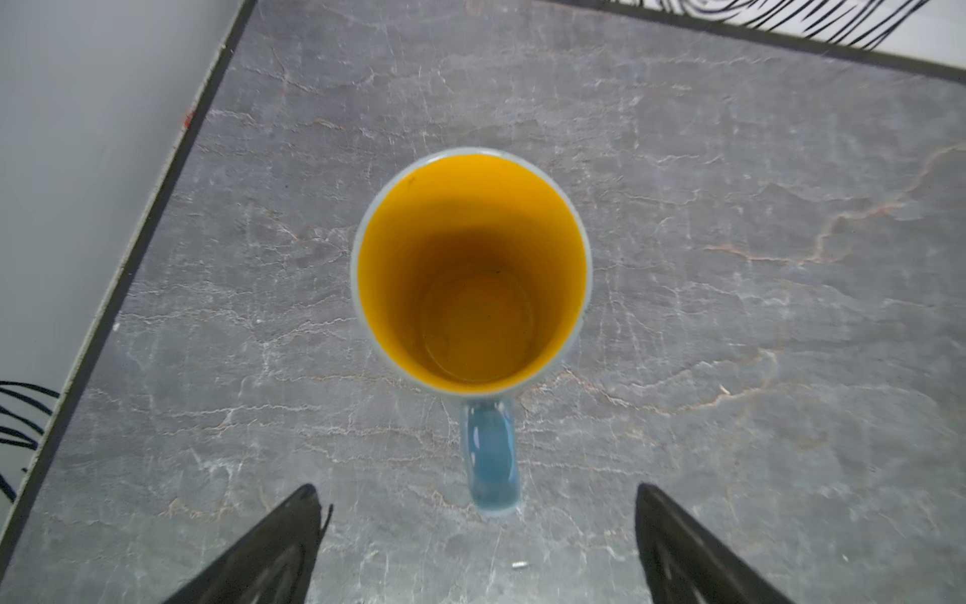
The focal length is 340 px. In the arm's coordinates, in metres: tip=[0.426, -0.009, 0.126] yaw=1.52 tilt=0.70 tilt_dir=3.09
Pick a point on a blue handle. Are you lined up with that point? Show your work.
Blue handle: at (491, 459)
Going straight down, the gripper lands at: (480, 476)
Offset right in the image ≈ 0.004 m
Offset up in the image ≈ 0.005 m
Image right, in the arm's axes = (cos(yaw), sin(yaw)) = (cos(1.52), sin(1.52)) = (0.051, 0.999)
Image up, in the arm's axes = (-sin(yaw), cos(yaw)) = (-0.999, 0.051)
Move = offset right × image right + offset up × image up = 0.004 × (0.051, 0.999) + 0.005 × (-0.999, 0.051) = (-0.005, 0.004) m
New position = tip + move = (0.426, -0.009) + (-0.005, 0.004) = (0.421, -0.005) m
Length of the move = √((-0.005)² + 0.004²) = 0.006 m
Lined up (within 0.02 m)? 0.006 < 0.02, so yes
